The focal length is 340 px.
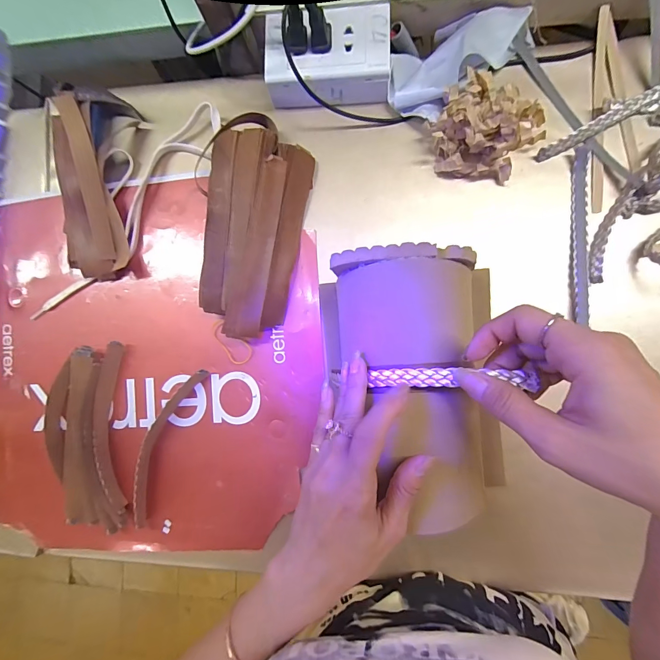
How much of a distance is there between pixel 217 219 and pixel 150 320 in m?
0.139

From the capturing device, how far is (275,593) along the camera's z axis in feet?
0.733

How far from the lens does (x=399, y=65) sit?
35.3 centimetres

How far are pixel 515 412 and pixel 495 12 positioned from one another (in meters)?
0.369

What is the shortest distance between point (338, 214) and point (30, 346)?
15.34 inches

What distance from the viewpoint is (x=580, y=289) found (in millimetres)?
319

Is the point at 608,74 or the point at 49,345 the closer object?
the point at 608,74

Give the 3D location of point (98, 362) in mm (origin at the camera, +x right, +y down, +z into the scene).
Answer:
(-246, 36, 368)

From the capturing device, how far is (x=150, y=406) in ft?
1.234

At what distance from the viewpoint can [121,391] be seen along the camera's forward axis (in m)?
0.382

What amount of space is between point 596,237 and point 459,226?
125 mm

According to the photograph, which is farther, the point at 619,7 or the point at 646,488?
the point at 619,7

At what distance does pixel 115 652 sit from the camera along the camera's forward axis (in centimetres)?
113.9

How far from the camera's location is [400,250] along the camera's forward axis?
0.243 m

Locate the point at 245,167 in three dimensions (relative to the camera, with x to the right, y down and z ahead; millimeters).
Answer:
(-82, -157, 344)

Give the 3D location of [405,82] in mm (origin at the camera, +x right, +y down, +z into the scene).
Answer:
(75, -245, 354)

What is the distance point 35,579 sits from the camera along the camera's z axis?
1133mm

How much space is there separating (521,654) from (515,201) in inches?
14.06

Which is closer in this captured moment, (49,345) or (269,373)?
(269,373)

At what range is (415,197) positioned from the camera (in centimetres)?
35.7

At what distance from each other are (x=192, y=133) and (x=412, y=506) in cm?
43.0
